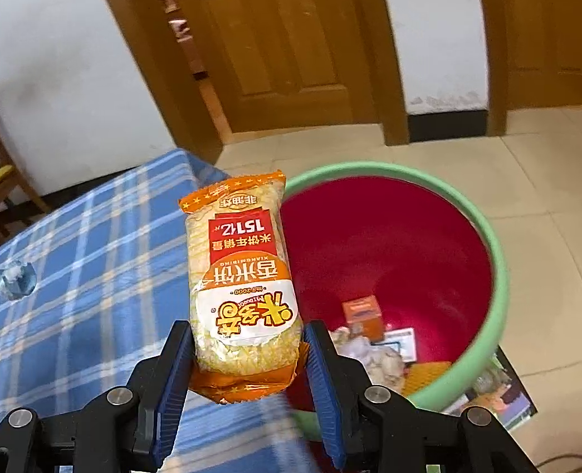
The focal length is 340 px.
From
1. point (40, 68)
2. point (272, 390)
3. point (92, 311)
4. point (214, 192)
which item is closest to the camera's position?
point (272, 390)

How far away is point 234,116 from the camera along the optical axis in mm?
1683

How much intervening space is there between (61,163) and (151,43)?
35.81 inches

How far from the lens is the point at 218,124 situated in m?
1.790

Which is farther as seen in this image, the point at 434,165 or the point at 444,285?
the point at 434,165

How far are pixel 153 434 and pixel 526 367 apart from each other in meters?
0.816

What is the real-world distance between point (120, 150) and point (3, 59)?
2.785 feet

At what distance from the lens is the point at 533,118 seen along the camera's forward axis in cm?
124.4

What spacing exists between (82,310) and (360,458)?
0.279 m

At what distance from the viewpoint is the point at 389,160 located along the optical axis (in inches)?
49.85

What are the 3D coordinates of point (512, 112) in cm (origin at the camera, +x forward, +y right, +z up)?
(131.5, 107.1, 58.3)

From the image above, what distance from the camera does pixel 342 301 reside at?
45.2 centimetres

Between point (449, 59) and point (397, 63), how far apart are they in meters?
0.206

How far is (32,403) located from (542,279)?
1033 mm

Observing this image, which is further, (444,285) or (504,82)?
(504,82)

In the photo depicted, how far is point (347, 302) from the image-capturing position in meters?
0.456

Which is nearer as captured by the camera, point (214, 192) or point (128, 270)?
point (214, 192)

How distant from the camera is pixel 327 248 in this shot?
1.268 ft

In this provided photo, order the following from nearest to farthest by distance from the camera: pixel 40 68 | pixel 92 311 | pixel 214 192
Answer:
pixel 214 192
pixel 92 311
pixel 40 68

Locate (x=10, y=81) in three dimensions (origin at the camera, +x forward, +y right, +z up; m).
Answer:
(1.175, -1.385, 0.810)

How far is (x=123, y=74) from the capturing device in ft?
3.944

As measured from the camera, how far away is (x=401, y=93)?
1166mm

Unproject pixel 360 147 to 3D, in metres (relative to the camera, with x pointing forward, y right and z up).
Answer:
(1.375, 0.292, 0.363)
